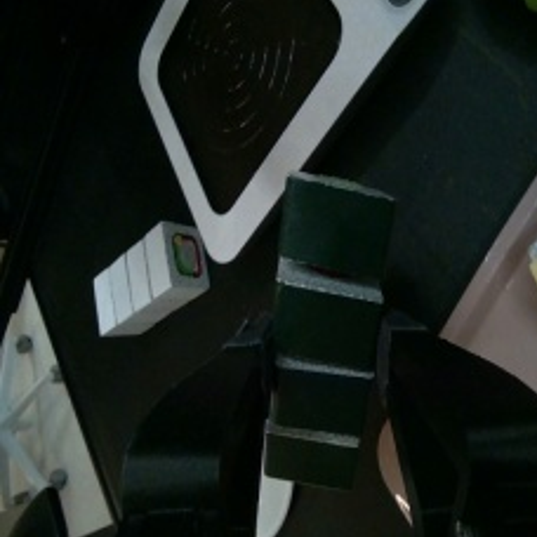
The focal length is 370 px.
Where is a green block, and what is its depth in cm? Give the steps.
Pixel: (330, 224)
Edge pixels: (283, 216), (389, 236)
Size in the image = √((389 − 283)² + (236 − 216)²) = 108 px
Real size ≈ 3.6 cm
Distance from the camera = focal length × real size / size in the image = 370 × 3.6 / 108 = 12.3 cm
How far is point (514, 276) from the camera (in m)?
0.163
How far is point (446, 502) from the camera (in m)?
0.102
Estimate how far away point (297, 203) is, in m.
0.123
